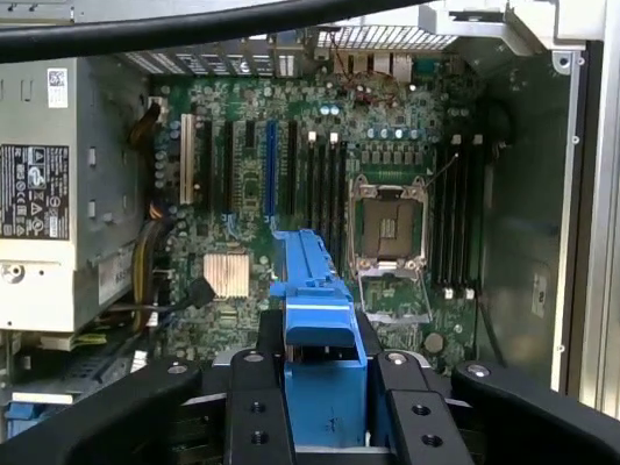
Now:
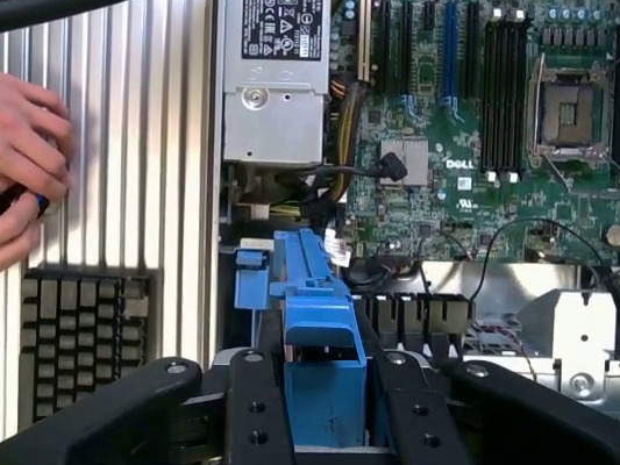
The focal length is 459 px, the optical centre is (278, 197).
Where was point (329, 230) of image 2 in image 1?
[138, 351]
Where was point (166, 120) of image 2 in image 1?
hidden
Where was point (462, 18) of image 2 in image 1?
[285, 134]
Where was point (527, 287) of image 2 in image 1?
hidden
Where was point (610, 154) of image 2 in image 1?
[429, 265]
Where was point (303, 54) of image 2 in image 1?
[52, 234]
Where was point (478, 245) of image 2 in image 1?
hidden
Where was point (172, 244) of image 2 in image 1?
hidden
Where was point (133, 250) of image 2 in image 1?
out of view
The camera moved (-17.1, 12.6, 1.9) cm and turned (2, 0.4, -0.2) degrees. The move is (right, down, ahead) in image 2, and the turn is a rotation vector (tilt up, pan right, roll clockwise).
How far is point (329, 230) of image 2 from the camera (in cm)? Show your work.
In image 1: (138, 351)
Lens distortion: small
Corrected for the turn = (138, 351) rotated by (-2, -0.4, 0.2) degrees = (132, 369)
Parallax in x = 132 − 329 = -197 px
Pixels from centre = 132 − 278 = -146 px
Depth = (focal length × move right − pixels from centre × move ahead) ÷ parallax = (459 × (-17.1) − (-146) × 1.9) ÷ (-197) = (-7848.9 − (-277.4)) ÷ (-197) = -7571.5 ÷ (-197) = 38.4 cm
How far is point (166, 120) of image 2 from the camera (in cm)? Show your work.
In image 1: hidden, so can't triangulate
Estimated depth ≈ 45.9 cm
